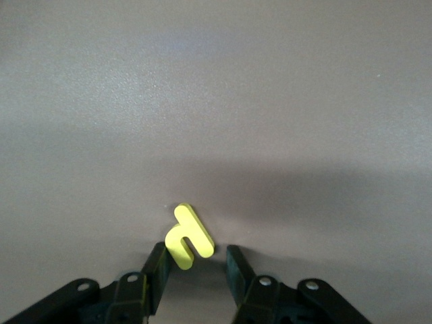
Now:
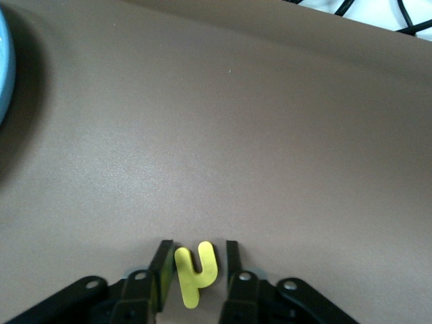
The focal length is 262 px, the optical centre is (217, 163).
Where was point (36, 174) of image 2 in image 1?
out of view
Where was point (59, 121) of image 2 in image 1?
out of view
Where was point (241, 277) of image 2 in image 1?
on the gripper
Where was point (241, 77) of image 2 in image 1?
out of view
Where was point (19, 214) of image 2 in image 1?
[29, 19]
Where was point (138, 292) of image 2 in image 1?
on the gripper
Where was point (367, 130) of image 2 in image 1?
out of view
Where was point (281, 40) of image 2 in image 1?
out of view
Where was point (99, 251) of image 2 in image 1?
[126, 38]
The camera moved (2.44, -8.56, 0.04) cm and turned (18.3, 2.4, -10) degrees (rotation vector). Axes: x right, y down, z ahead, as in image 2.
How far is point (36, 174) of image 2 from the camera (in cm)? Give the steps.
In image 1: out of view, so can't triangulate
Depth ≈ 17.5 cm
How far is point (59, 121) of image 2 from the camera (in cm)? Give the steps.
In image 1: out of view, so can't triangulate
Depth ≈ 18.4 cm
